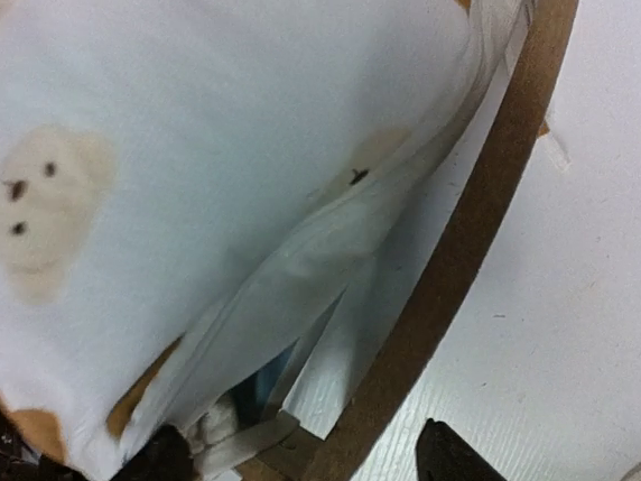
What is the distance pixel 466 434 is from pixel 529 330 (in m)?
0.08

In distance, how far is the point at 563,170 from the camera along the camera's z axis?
215 millimetres

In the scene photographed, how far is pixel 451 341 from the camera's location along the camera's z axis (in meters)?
0.23

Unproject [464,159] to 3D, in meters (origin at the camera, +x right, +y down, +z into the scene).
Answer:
(0.093, -0.052, 0.234)

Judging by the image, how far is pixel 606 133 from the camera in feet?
0.68

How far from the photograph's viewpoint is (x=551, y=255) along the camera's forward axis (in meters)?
0.21

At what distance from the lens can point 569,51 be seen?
219mm

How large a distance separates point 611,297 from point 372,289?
6.31 inches

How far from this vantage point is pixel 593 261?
0.668 feet

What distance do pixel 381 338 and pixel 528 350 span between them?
3.75 inches

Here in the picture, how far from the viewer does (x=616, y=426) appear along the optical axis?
0.601ft

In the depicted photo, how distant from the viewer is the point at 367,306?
0.24 m

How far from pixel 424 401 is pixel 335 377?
0.198 ft

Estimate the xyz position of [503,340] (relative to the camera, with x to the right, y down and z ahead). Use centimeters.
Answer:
(11.4, 6.1, 21.5)

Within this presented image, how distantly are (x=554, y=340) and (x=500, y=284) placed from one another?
0.05 m

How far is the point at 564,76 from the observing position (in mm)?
219

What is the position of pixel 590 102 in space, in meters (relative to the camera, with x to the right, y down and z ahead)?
(0.188, -0.097, 0.213)

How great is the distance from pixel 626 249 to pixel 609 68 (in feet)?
0.43
